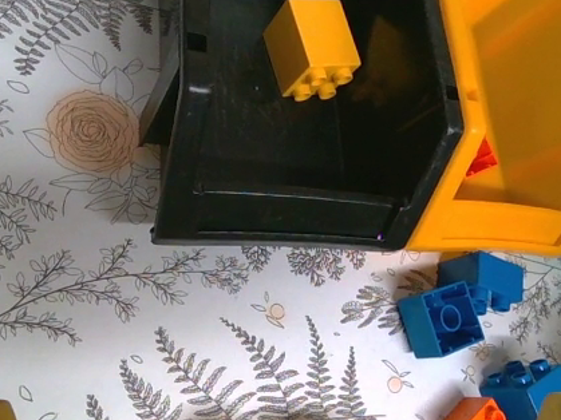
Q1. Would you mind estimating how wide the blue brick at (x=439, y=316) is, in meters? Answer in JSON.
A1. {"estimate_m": 0.038}

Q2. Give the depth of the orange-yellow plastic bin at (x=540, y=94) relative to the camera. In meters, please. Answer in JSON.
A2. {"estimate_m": 0.311}

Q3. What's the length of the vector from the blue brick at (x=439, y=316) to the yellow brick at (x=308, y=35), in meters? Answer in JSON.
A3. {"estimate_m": 0.153}

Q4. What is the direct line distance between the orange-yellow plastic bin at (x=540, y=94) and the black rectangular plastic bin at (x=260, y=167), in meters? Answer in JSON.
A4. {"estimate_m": 0.182}

